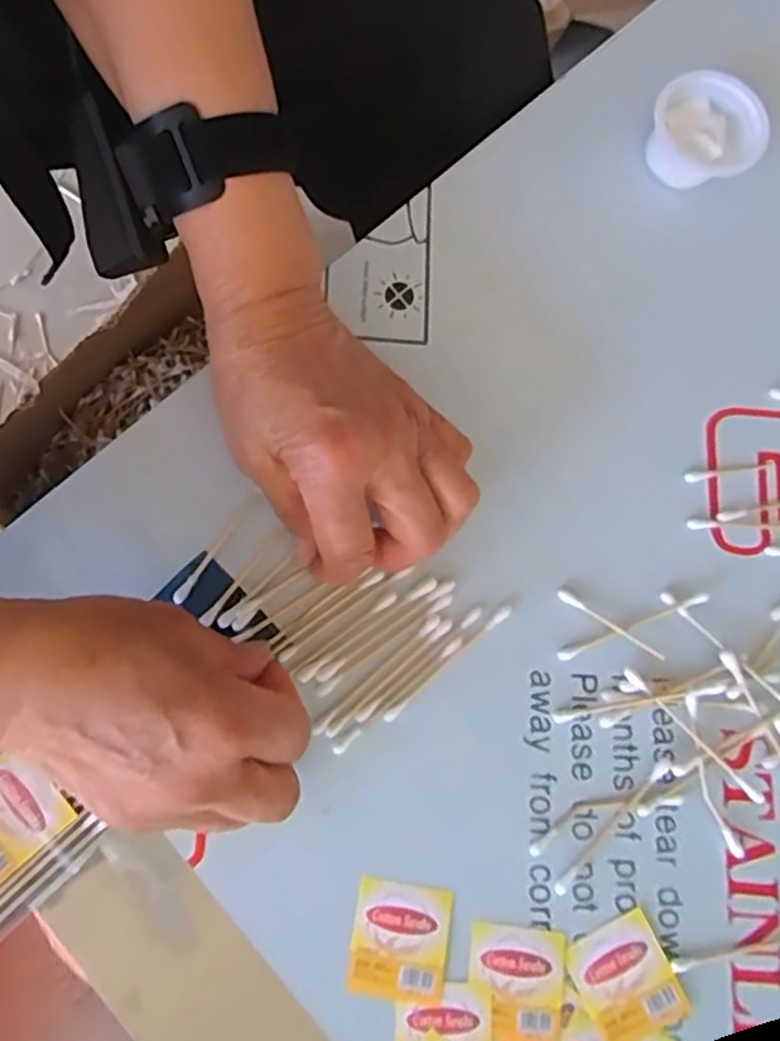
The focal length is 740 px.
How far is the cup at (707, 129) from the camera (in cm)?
37.0
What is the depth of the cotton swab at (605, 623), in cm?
32.8
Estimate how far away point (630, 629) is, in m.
0.328
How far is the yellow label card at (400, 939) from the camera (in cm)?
30.4
